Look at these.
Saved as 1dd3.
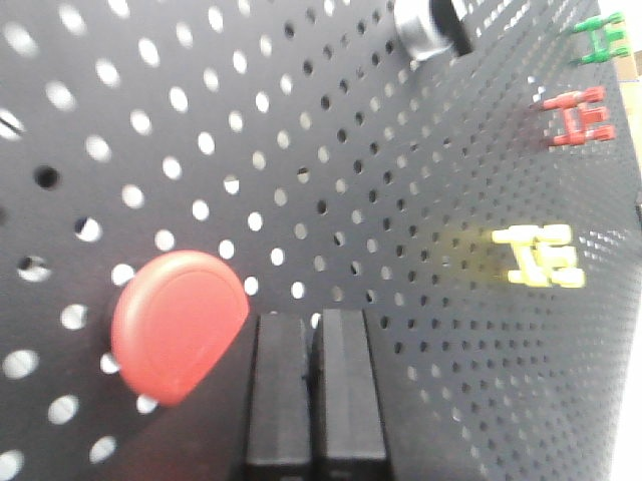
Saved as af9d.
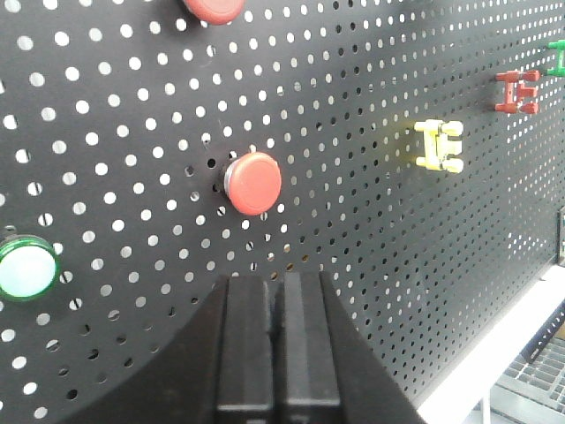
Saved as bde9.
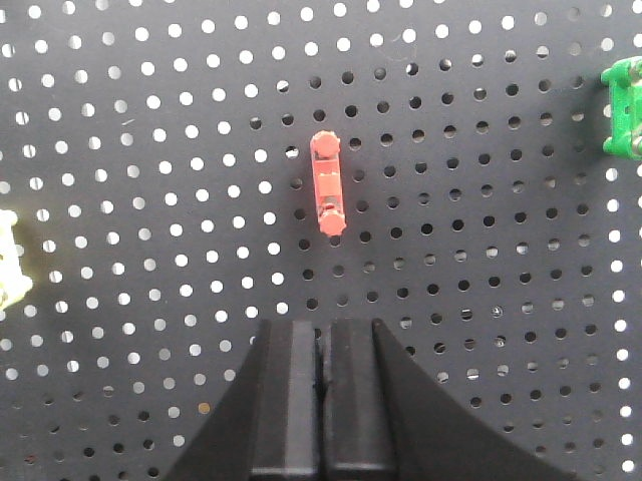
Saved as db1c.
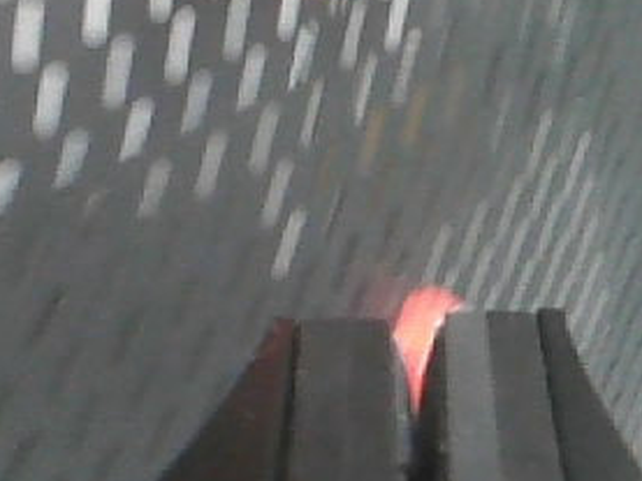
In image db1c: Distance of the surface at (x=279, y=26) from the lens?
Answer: approximately 28.1 cm
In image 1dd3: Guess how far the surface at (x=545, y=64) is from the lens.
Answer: approximately 42.4 cm
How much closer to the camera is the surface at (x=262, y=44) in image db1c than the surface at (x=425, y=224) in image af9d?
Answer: 16.4 cm
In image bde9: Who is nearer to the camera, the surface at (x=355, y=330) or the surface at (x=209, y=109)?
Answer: the surface at (x=355, y=330)
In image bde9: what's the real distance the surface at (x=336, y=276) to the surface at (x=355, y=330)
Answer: approximately 15.6 cm
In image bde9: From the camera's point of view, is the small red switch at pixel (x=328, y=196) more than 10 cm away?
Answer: yes
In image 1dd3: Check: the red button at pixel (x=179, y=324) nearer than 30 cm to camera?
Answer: yes
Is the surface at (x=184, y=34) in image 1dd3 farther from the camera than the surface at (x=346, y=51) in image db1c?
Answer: no
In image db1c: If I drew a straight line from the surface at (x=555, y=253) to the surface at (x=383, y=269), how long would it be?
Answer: approximately 7.7 cm
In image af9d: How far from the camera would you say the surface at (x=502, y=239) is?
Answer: approximately 56.5 cm
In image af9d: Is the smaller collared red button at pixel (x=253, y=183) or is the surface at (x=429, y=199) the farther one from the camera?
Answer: the surface at (x=429, y=199)
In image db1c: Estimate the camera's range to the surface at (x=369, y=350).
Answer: approximately 10.5 cm
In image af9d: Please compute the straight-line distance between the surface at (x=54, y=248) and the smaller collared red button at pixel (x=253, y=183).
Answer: approximately 11.0 cm
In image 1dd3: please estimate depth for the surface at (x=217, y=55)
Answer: approximately 16.7 cm
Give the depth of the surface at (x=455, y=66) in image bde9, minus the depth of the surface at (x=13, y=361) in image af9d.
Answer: 3.4 cm
